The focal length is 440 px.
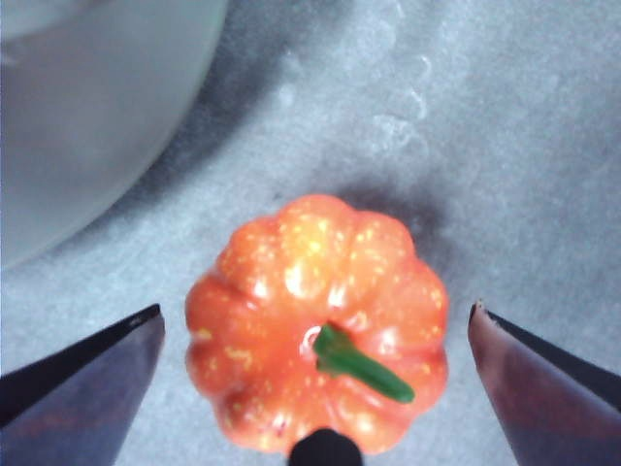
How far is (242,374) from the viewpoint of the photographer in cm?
11.8

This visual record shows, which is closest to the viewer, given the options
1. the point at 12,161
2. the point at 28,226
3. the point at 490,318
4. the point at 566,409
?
the point at 566,409

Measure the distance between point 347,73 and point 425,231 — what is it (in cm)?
7.2

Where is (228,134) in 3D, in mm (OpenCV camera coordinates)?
(-37, -40, 181)

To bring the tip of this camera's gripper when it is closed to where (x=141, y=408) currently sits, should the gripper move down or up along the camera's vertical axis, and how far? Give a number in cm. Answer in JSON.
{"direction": "down", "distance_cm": 4.5}

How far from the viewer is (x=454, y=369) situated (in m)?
0.168

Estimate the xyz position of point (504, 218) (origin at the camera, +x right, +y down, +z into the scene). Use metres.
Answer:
(0.072, -0.005, 0.169)

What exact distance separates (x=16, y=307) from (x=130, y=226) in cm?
6.0

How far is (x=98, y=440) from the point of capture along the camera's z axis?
0.095m

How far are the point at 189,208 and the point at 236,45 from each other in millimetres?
71

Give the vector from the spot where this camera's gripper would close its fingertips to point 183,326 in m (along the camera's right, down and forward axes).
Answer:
(-0.054, 0.013, 0.044)

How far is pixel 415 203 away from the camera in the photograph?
173 millimetres

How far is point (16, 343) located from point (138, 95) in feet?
0.383

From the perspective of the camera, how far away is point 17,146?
16.9cm

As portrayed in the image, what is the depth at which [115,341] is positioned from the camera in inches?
4.00

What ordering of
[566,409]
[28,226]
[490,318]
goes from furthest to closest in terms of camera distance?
[28,226]
[490,318]
[566,409]

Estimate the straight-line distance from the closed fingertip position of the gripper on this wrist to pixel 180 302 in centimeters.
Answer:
7.2

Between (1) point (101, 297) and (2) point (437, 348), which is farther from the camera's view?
(1) point (101, 297)

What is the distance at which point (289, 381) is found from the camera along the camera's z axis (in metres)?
0.118

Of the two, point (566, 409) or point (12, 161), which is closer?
point (566, 409)

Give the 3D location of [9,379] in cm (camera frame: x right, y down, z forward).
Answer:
(-6.0, 2.9, 8.5)

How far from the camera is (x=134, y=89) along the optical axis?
0.535 feet

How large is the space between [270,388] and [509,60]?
151 mm

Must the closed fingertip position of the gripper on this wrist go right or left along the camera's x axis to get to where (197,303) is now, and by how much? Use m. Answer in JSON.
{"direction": "left", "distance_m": 0.035}

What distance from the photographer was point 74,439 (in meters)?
0.087

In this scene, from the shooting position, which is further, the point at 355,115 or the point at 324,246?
the point at 355,115
